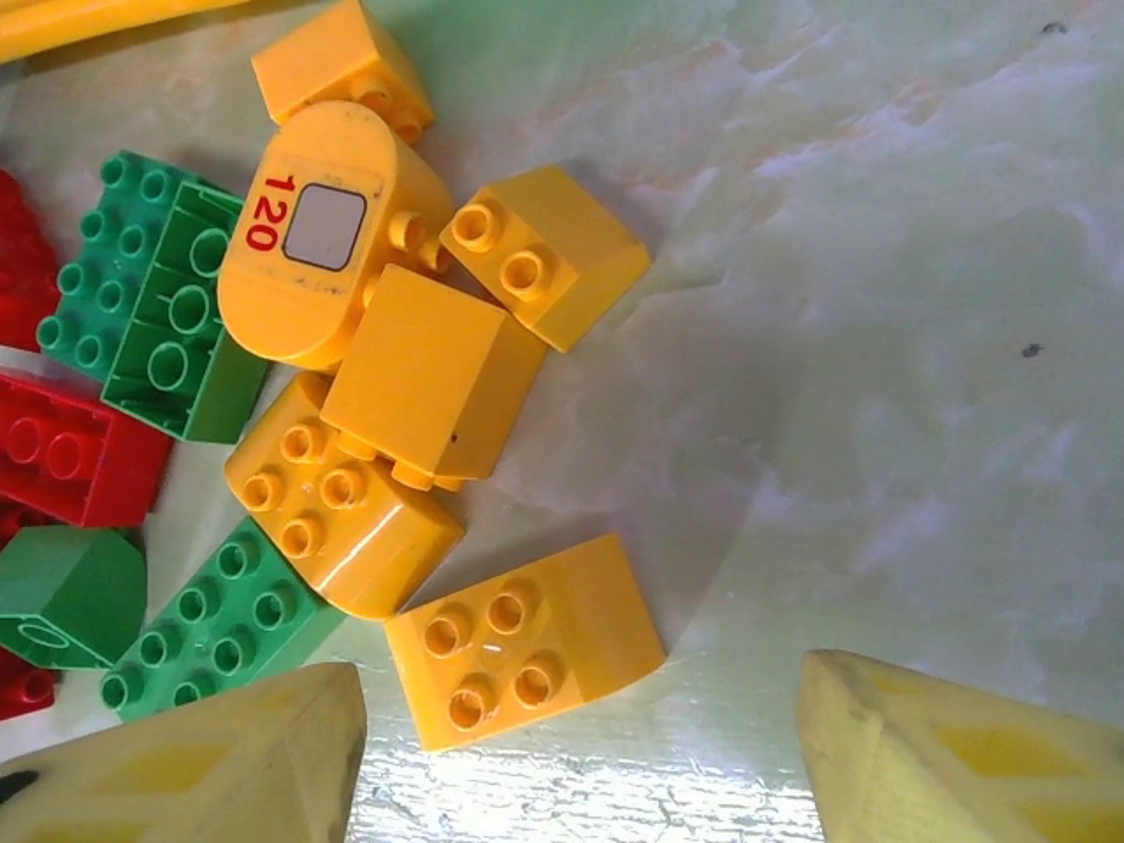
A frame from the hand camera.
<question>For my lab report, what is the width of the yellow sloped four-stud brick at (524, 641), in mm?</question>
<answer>31 millimetres.</answer>
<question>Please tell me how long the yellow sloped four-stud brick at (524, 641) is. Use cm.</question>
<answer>5.9 centimetres.</answer>
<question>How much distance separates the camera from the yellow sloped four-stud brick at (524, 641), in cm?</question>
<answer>14.7 centimetres.</answer>
